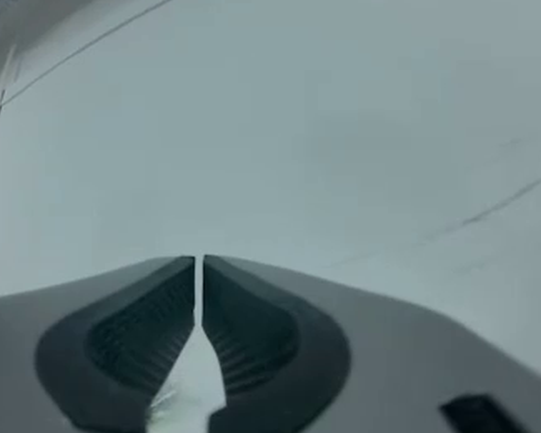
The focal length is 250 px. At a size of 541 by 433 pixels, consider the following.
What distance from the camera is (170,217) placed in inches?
20.37

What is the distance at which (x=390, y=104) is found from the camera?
45.7 cm

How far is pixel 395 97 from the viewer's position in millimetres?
456

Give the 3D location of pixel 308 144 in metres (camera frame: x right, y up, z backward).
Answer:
(0.078, 0.136, -0.480)

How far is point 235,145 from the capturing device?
499 millimetres

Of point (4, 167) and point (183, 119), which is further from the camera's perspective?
point (4, 167)

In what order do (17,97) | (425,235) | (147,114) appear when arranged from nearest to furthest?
1. (425,235)
2. (147,114)
3. (17,97)

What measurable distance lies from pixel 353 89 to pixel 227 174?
0.311 metres

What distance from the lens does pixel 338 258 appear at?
47.7 cm

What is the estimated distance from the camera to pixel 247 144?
1.629 feet

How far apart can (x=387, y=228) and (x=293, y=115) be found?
10.81 inches

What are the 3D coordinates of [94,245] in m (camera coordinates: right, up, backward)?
(-0.427, -0.099, -0.545)

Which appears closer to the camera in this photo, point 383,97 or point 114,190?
point 383,97

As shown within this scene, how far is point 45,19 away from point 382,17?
4.711 ft

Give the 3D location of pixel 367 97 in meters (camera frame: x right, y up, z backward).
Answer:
(0.203, 0.222, -0.464)

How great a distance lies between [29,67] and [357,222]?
4.383 feet

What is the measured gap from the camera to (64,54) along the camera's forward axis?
579 mm

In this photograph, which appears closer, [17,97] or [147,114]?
[147,114]

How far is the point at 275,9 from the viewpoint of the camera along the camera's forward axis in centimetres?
48.6

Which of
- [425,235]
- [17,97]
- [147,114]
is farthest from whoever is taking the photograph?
[17,97]

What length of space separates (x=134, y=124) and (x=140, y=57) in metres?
0.214

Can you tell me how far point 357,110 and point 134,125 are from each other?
1.705 feet

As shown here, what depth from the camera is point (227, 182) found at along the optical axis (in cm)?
50.2
